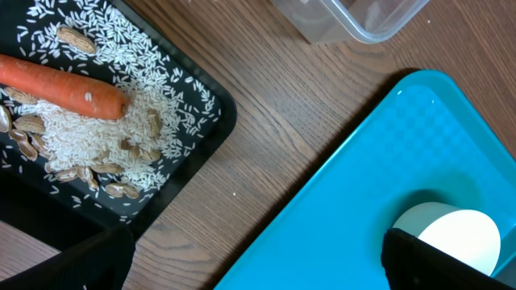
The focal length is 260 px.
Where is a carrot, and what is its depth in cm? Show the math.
Position in the image: (67, 89)
Endpoints: (56, 104), (65, 71)
Size in the image = √((65 − 56)² + (104 − 71)²) = 34 px
Actual size ≈ 2.6 cm
Distance = focal length × actual size ÷ size in the image = 260 × 2.6 ÷ 34 = 19.9 cm
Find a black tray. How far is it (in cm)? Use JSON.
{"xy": [105, 217], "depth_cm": 24.8}
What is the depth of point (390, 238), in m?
0.091
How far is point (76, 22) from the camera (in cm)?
20.9
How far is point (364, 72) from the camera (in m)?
0.268
